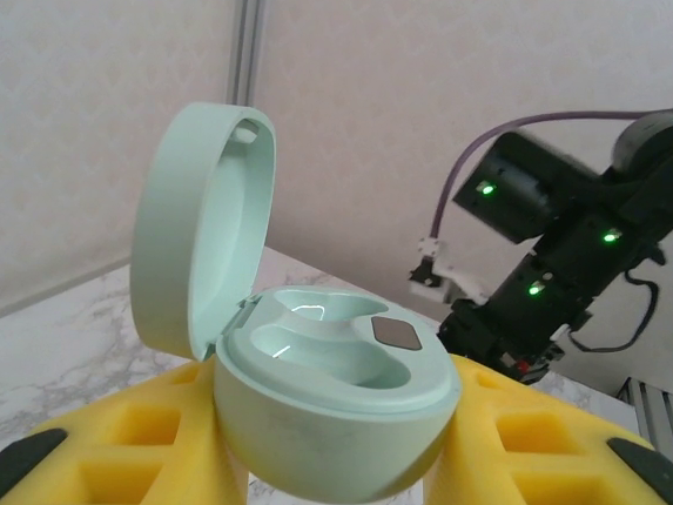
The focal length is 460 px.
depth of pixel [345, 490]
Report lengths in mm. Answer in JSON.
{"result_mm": 66}
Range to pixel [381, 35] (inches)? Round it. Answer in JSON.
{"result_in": 27}
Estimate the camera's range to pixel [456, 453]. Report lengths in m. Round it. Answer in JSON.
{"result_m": 0.07}
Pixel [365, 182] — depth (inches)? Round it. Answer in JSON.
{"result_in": 30}
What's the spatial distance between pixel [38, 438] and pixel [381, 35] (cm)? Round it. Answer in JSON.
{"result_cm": 71}
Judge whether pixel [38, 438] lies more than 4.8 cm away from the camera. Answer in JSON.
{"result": true}
